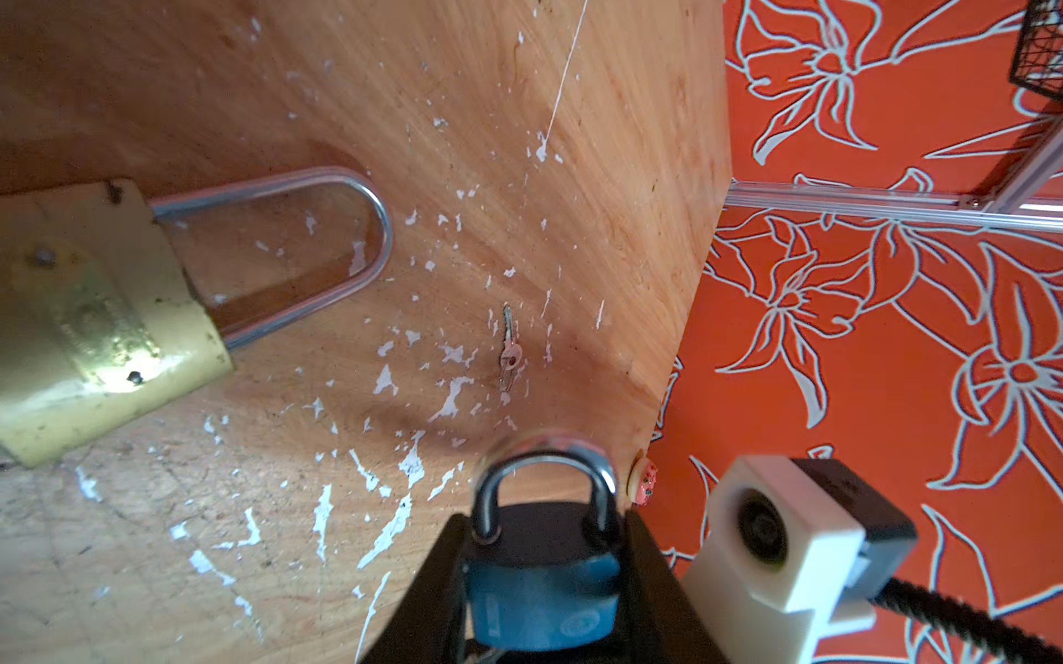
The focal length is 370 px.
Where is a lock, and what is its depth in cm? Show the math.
Position in the image: (540, 549)
Endpoints: (469, 541), (620, 541)
Size in the image = 620 - 469 = 151 px
Real size ~ 3.4 cm
Distance from the camera = focal length * real size / size in the image = 370 * 3.4 / 151 = 8.3 cm
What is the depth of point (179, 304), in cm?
10.3
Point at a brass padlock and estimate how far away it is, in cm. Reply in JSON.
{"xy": [112, 342], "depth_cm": 9.5}
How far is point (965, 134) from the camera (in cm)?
52.4
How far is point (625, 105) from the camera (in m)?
0.322
